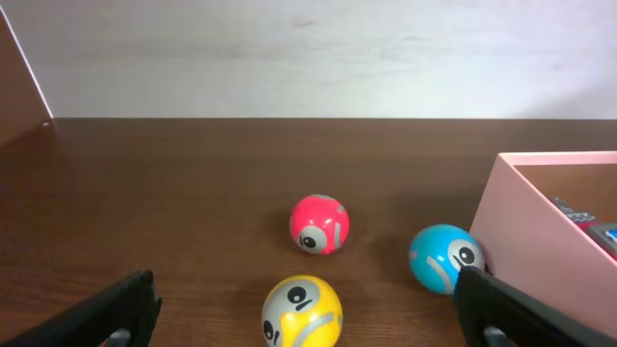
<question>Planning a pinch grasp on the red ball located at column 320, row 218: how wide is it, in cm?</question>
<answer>5.6</answer>
